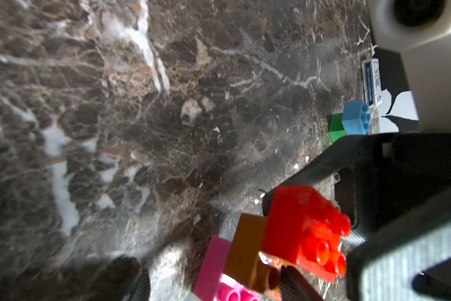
How far am I from the blue brick, measured at the fingertips? Reply in plain English.
=> About 10.1 inches from the blue brick.
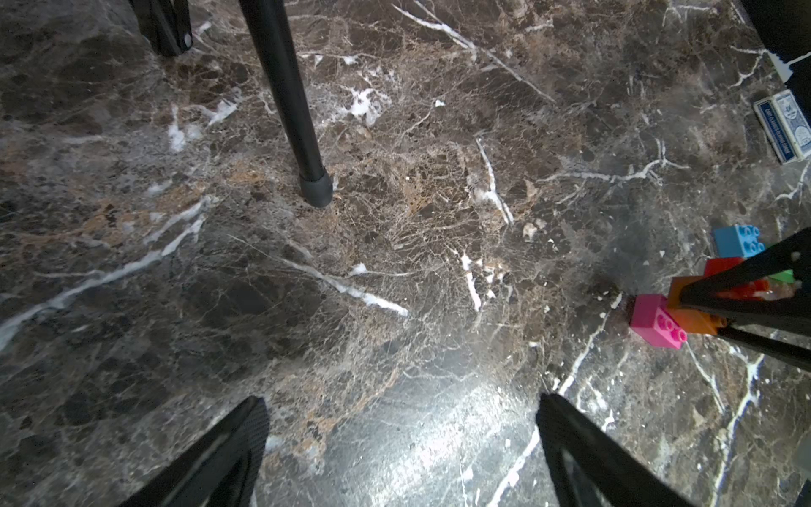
How far am I from the orange brick at <694, 321>, measured at the fingertips? Reply in plain English.
=> About 10.6 inches from the orange brick at <694, 321>.
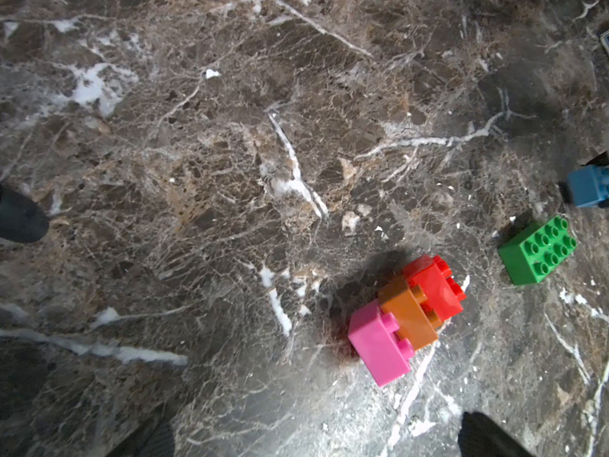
How far am I from the blue brick at <592, 187>, measured at the fingertips? Reply in plain English.
=> About 13.1 inches from the blue brick at <592, 187>.
